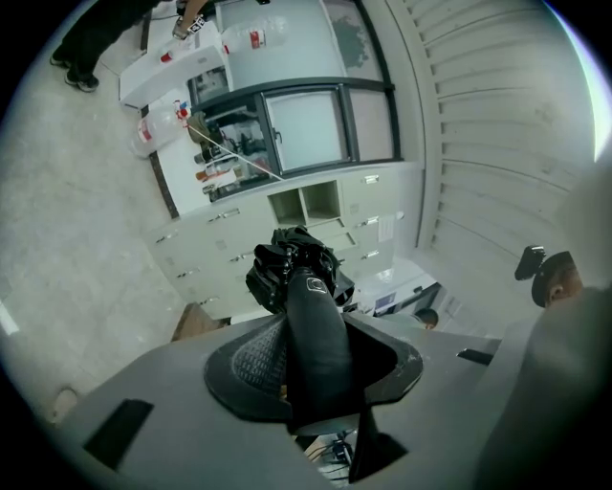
- Find the depth of the surface at (434, 179). Use m. Digits only.
= 1.28
- i need the depth for the surface at (395, 121)
Use m. Digits only.
= 1.26
- Distance between the surface at (433, 189) and the surface at (424, 246) please
Use m. Digits only.
= 0.78
- Give the depth of the surface at (424, 246) relative to the camera. Use m. Digits only.
= 1.70
- what depth is the surface at (433, 189) at
Use m. Digits only.
= 1.33
- Which is further into the scene, the surface at (246, 143) or the surface at (177, 268)?
= surface at (246, 143)
- Estimate how far the surface at (246, 143) lies from the surface at (177, 268) in the physical scene. Use m. Digits only.
= 1.25
- Please compute the straight-line distance between the surface at (434, 179) and the surface at (395, 121). Use m. Digits only.
= 0.84
